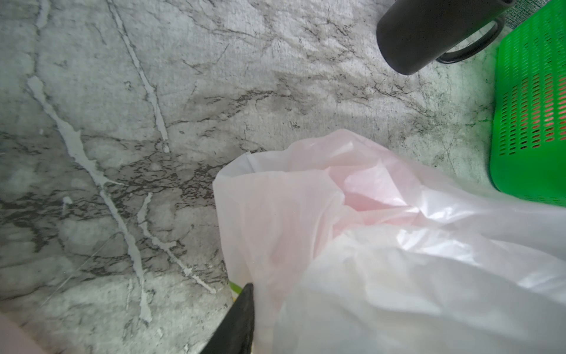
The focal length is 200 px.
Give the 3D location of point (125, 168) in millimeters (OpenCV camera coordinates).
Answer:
(-107, -8, 128)

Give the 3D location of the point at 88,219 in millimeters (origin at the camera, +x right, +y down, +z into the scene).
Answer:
(-121, 22, 118)

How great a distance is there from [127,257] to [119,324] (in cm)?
3.6

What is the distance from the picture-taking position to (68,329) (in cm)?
10.9

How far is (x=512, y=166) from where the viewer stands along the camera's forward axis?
0.889 ft

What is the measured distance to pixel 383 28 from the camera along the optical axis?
0.766 ft

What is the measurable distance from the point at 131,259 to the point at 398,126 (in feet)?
0.909

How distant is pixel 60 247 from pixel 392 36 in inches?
13.12

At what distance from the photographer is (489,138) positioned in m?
0.319

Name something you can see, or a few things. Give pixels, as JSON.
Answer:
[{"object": "bag film", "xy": [398, 260]}]

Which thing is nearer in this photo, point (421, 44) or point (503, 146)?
point (421, 44)

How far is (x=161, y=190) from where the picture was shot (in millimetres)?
135

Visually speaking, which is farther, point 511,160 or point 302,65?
point 511,160

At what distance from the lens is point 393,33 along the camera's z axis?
0.224 metres

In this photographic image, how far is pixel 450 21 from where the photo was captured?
0.187 m

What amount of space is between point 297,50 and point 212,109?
103 mm

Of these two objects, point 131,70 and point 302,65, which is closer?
point 131,70

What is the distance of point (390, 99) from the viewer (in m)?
0.237
